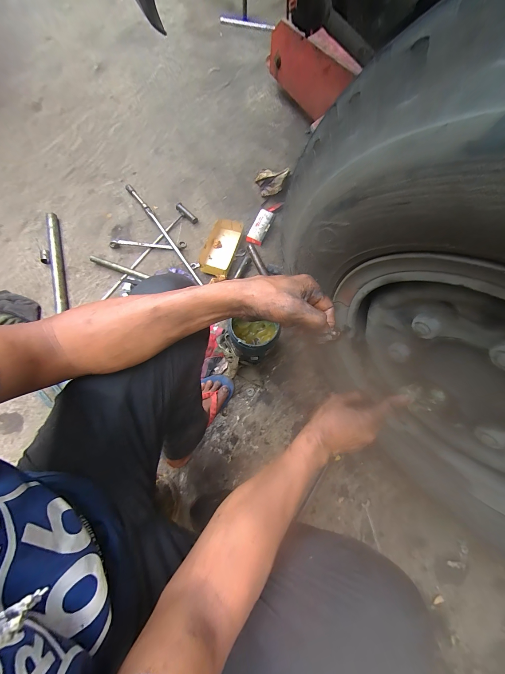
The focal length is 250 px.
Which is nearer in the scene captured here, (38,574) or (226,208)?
(38,574)

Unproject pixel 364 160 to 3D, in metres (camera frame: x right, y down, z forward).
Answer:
(0.100, -0.158, 0.224)

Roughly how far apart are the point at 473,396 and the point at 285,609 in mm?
364

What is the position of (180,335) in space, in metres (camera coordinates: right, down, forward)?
(-0.093, -0.002, 0.323)

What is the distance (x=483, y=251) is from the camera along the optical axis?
0.645 feet

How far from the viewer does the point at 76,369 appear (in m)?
0.298

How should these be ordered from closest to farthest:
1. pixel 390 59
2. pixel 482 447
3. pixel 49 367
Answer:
1. pixel 390 59
2. pixel 49 367
3. pixel 482 447

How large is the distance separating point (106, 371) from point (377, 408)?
389 mm

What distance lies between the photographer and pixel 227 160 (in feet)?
3.236

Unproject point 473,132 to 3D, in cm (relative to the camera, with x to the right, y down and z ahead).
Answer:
(13.6, -12.5, 15.3)

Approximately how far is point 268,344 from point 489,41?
1.682ft

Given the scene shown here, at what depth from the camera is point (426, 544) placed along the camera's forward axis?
62.0cm

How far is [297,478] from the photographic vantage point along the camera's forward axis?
13.63 inches

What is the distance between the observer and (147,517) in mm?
363

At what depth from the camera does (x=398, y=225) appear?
0.752 feet

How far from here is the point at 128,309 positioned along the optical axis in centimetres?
29.5

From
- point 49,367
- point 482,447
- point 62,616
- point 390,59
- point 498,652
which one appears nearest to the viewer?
point 390,59

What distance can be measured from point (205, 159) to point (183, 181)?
13.0cm

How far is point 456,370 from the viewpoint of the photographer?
0.359 m

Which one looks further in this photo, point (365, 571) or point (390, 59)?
point (365, 571)

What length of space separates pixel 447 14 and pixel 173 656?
48.8 cm

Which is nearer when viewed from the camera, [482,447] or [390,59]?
[390,59]

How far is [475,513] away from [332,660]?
0.331m
